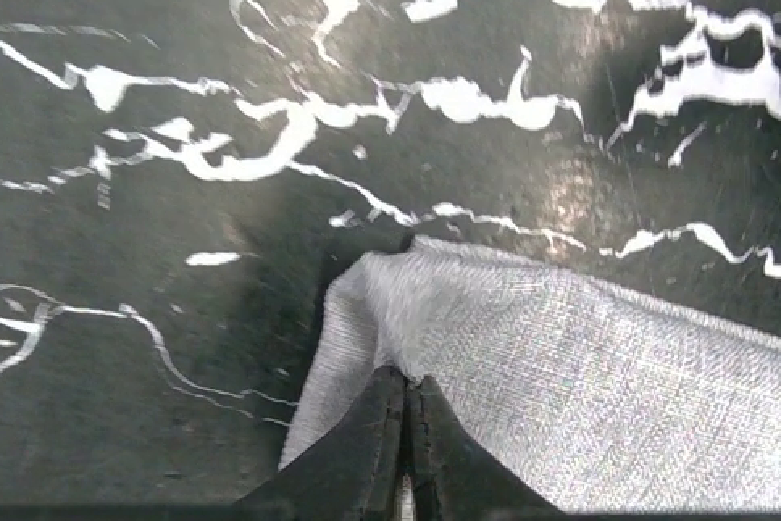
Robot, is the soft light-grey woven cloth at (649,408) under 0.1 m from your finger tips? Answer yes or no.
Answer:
yes
